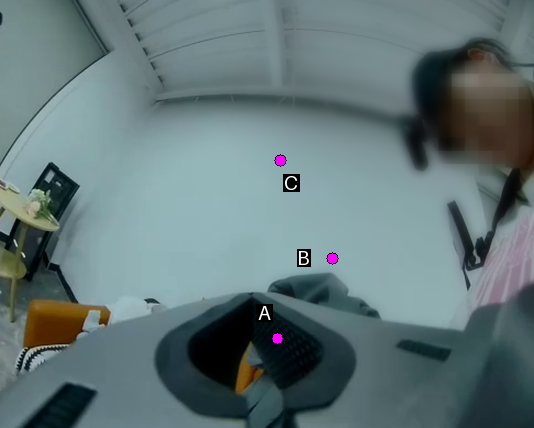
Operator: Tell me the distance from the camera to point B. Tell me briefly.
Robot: Roughly 79.2cm.
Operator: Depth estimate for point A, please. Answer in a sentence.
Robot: It's about 8.1cm away.
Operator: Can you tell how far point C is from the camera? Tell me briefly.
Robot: 108.8cm.
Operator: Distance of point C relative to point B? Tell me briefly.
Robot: Best guess: 68.9cm.
